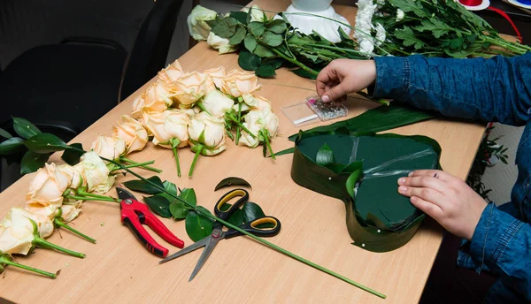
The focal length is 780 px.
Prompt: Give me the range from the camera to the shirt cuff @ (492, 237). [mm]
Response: 1210

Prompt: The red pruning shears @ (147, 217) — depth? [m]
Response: 1.215

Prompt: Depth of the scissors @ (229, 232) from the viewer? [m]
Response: 1.213

